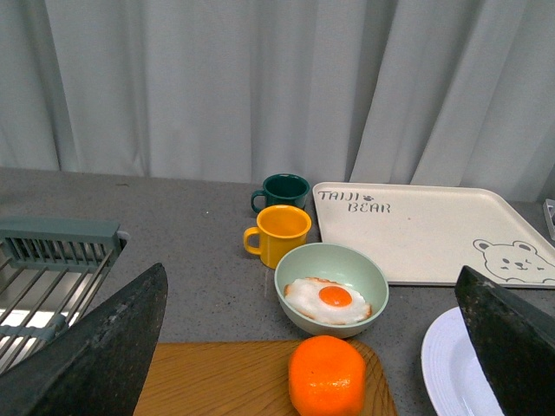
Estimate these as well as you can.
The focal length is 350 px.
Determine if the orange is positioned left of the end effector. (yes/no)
No
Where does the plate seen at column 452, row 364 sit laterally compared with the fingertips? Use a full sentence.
Compared with the fingertips, the plate seen at column 452, row 364 sits off to the side by 175mm to the right.
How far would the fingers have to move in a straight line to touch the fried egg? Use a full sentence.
The gap from the gripper tips to the fried egg is around 335mm.
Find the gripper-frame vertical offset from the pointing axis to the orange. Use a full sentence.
In gripper coordinates, the vertical delta from the gripper's pointing axis to the orange is 203mm down.
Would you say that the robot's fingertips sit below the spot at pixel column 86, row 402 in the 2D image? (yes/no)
No.
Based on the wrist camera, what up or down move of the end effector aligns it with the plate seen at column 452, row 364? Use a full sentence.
To line the gripper up with the plate seen at column 452, row 364 in its own frame, it must move 253mm down.
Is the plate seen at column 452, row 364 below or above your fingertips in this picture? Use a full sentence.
In the picture, the plate seen at column 452, row 364 is below the fingertips.
